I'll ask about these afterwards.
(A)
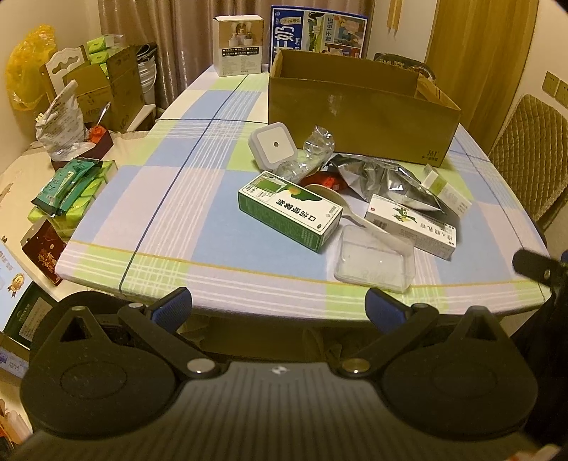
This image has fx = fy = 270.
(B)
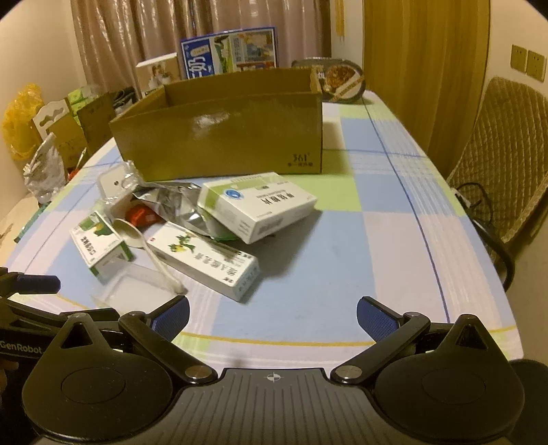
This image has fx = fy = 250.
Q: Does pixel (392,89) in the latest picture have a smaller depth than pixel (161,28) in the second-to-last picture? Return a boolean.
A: True
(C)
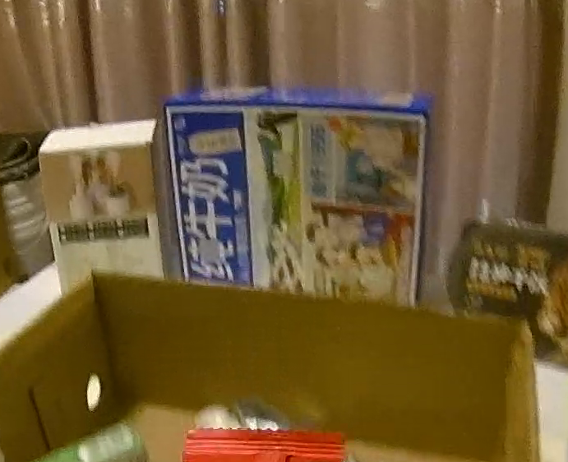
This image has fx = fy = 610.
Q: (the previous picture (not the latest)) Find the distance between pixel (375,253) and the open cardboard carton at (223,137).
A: 0.248m
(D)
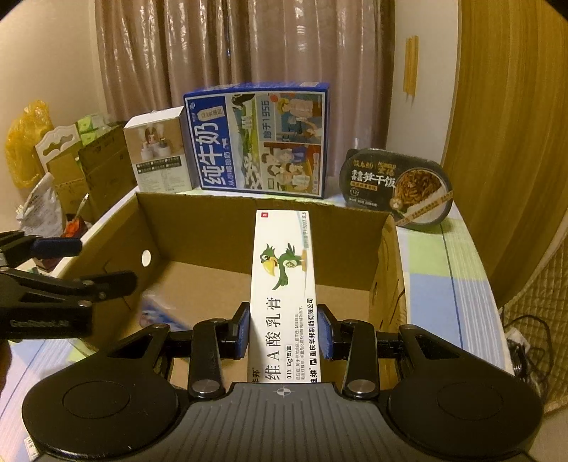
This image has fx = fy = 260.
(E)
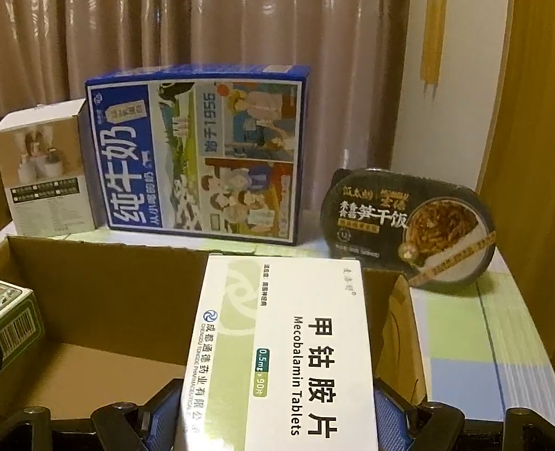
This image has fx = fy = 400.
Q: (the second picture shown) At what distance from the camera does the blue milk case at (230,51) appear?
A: 0.567m
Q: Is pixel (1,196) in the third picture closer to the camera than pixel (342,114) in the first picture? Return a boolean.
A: False
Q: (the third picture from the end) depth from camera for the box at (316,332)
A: 0.418m
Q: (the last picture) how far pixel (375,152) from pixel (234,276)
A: 1.284m
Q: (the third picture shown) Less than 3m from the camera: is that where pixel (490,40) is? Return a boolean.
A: True
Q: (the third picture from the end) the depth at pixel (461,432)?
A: 0.410m
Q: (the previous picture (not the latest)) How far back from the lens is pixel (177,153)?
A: 0.505m
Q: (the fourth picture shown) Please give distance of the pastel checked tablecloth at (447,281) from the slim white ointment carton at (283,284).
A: 0.324m
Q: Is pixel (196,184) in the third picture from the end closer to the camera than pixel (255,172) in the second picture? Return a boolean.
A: False
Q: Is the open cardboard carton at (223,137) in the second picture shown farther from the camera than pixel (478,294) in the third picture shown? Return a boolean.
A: False
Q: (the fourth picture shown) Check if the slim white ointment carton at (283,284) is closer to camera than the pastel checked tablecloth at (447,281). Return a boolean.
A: True
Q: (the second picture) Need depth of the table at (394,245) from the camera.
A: 0.258m
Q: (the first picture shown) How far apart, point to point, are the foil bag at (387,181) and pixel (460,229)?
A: 0.143m
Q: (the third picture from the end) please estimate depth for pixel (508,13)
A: 1.282m
